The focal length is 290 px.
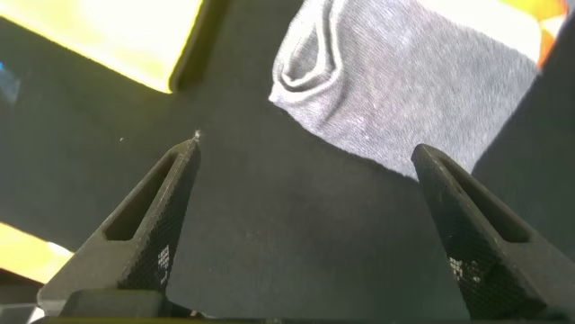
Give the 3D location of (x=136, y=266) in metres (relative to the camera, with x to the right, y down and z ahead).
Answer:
(-0.037, 0.025, 0.072)

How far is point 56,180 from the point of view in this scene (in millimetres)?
284

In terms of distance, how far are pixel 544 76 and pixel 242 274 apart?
1.022 feet

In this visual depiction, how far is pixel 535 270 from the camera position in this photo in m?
0.070

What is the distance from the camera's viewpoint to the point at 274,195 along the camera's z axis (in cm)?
26.8

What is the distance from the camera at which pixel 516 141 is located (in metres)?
0.239

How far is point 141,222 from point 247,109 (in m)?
0.180

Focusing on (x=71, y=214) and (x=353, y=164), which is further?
(x=71, y=214)

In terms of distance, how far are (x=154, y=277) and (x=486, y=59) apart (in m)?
0.216

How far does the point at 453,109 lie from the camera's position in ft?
0.633

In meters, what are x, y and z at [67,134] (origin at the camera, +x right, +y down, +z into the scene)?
(-0.204, -0.029, 0.271)

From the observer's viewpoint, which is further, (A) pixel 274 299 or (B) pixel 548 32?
(A) pixel 274 299

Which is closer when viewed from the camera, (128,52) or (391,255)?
(128,52)

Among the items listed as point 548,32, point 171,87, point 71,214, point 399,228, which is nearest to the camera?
point 548,32

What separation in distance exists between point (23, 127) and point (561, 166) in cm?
48.0

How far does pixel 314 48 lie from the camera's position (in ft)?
0.607

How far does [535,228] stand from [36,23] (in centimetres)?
46.3

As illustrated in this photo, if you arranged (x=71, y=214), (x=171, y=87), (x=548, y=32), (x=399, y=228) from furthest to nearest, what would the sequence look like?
(x=71, y=214), (x=399, y=228), (x=171, y=87), (x=548, y=32)

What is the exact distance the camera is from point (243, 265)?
0.289 metres

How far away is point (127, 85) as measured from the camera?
25.4 centimetres

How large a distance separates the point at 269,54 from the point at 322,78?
7.6 cm

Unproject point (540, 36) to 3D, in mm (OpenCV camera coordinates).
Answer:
(155, -78, 176)

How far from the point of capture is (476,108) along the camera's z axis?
0.627ft
